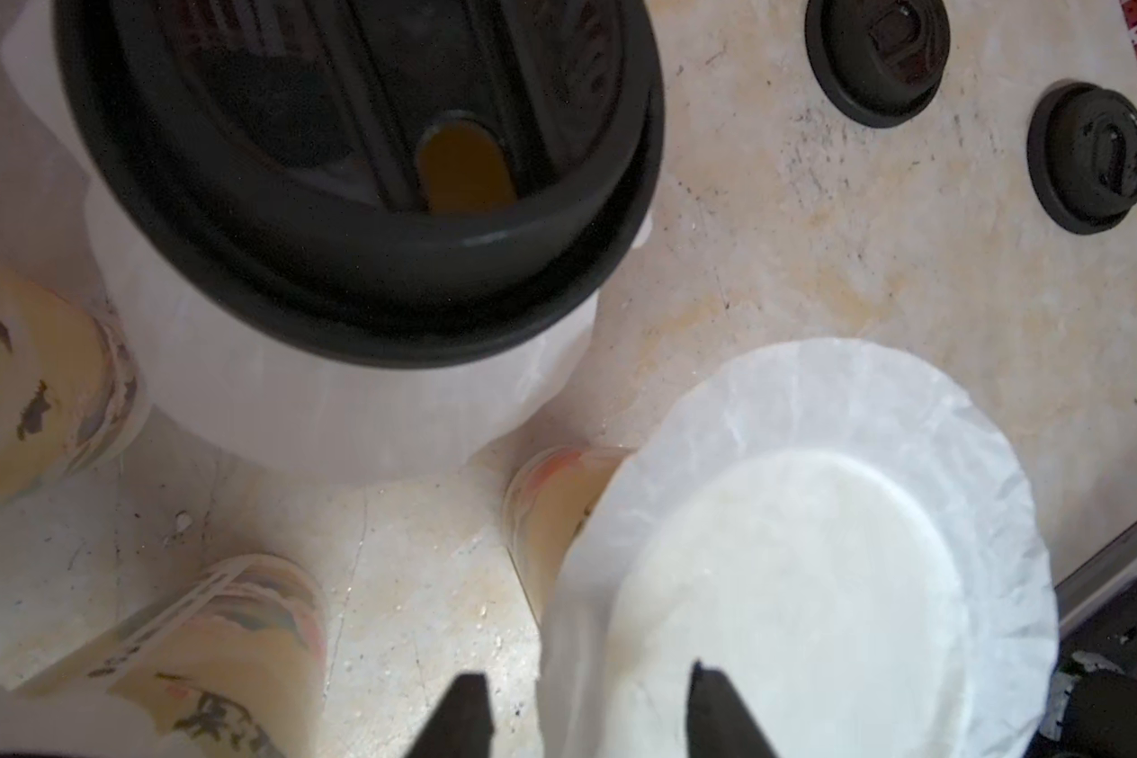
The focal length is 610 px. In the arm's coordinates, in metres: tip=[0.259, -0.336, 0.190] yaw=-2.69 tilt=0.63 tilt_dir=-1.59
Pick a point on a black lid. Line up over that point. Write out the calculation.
Black lid: pixel (877, 31)
Spot straight below the gripper: (581, 699)
Offset right in the image ≈ 0.217 m
Offset up in the image ≈ 0.233 m
Image right, in the arm's axes = (cos(yaw), sin(yaw)) = (cos(-2.69), sin(-2.69)) = (-0.900, -0.436)
Image up, in the arm's axes = (-sin(yaw), cos(yaw)) = (0.436, -0.900)
Move = offset right × image right + offset up × image up = 0.217 × (-0.900, -0.436) + 0.233 × (0.436, -0.900) = (-0.094, -0.304) m
Goal = tip + move = (0.259, -0.336) + (-0.094, -0.304) = (0.165, -0.640) m
Distance to move = √((-0.094)² + (-0.304)²) = 0.318 m
Lined up before moving (within 0.02 m)? 0.318 ≥ 0.02, so no
